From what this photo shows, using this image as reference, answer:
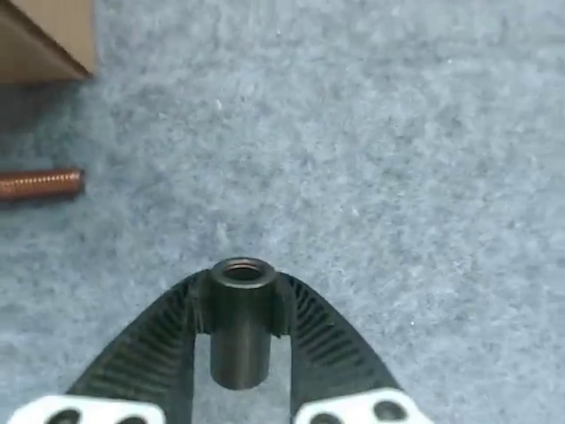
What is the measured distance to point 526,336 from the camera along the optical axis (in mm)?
142

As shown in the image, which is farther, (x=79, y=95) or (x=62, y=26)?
(x=79, y=95)

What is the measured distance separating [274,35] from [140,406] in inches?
4.83

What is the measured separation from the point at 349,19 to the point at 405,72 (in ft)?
0.09

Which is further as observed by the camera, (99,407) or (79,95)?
(79,95)

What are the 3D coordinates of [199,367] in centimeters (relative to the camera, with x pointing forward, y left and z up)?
(14.0, 2.7, -5.6)

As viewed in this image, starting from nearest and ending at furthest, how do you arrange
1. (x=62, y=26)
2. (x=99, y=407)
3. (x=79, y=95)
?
(x=99, y=407)
(x=62, y=26)
(x=79, y=95)

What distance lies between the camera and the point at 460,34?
0.15 meters

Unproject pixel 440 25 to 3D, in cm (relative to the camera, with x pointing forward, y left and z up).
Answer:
(14.6, -5.9, 6.5)

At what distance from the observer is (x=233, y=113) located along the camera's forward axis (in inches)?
5.64

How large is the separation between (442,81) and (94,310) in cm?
14.7

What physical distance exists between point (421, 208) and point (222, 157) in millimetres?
73

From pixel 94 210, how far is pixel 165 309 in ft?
0.19

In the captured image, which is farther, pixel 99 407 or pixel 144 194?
pixel 144 194

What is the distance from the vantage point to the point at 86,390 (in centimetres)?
7.7

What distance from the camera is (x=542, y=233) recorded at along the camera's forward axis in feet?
0.47

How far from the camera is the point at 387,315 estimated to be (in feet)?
0.47

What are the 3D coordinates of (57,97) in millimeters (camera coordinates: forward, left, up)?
(143, 78, 38)

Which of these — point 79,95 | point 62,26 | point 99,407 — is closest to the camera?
point 99,407

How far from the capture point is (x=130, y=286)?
0.14 m

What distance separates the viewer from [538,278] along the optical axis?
0.469ft

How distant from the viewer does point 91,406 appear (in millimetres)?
73

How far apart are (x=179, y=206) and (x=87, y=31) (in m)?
0.07
